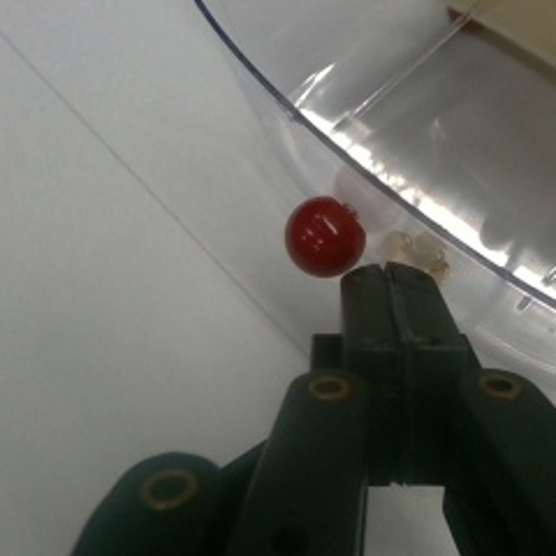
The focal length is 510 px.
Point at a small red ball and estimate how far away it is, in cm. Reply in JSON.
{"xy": [325, 235], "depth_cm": 11.4}
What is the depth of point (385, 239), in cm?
15.2
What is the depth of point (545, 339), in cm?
13.9
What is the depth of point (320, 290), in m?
0.149
